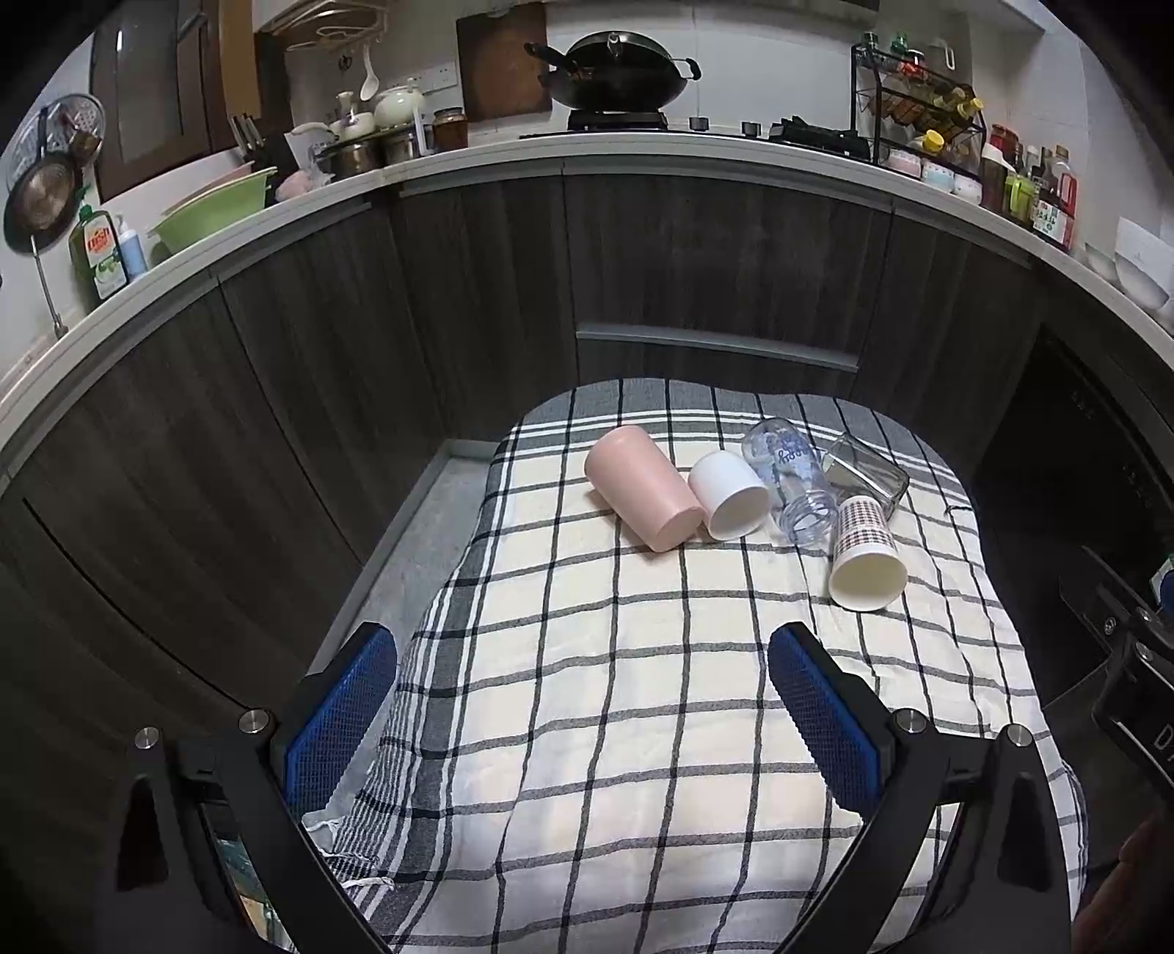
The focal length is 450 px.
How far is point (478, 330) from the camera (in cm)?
91.7
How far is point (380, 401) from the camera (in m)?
0.866
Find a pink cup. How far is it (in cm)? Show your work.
Location: (625, 465)
Edge pixels: (601, 438), (688, 538)
Size in the image = √((688 - 601)² + (538 - 438)²) = 133 px
True size ≈ 12.0 cm
Distance from the camera = focal length · true size / size in the image = 450 · 12.0 / 133 = 40.6 cm
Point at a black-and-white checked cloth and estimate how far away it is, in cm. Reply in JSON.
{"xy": [593, 770], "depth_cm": 27.2}
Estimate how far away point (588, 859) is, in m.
0.224
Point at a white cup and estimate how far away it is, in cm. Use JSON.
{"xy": [735, 501], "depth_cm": 37.6}
